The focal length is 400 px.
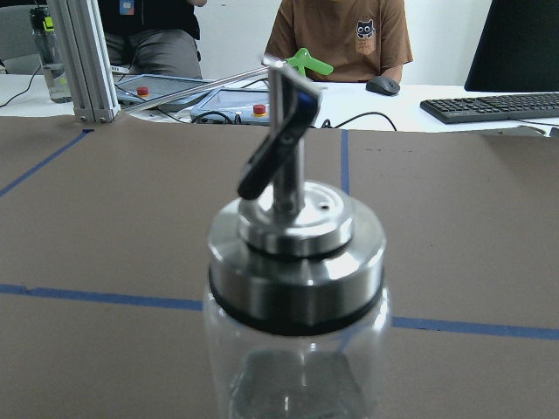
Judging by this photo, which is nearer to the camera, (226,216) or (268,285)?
(268,285)

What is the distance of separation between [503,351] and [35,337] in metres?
0.329

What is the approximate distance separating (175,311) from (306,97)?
256 mm

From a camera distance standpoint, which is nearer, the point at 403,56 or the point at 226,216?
the point at 226,216

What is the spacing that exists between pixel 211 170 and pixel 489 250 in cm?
32.9

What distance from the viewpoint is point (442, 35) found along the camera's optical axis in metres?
2.281

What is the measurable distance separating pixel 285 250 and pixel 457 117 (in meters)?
0.970

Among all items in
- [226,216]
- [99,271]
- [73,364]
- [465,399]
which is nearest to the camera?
[226,216]

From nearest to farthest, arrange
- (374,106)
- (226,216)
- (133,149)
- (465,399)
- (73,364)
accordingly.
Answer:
(226,216)
(465,399)
(73,364)
(133,149)
(374,106)

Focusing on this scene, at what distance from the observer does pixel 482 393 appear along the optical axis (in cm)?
25.1

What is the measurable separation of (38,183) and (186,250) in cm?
24.3

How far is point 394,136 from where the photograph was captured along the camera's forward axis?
61.9cm

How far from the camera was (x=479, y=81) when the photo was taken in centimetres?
68.9

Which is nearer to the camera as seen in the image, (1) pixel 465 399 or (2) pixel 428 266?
(1) pixel 465 399

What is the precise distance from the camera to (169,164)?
53.3cm

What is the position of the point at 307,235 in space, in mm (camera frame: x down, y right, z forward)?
(7, 7, 101)

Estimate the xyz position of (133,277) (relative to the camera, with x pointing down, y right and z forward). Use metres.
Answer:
(0.059, -0.125, 0.344)

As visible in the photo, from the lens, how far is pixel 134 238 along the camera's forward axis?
0.391 m

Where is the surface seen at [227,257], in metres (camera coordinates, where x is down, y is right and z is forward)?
(0.013, -0.014, 0.105)

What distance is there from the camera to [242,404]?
0.412 feet

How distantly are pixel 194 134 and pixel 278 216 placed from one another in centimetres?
54.7

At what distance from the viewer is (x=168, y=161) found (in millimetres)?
541

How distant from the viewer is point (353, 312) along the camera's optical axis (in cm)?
10.6
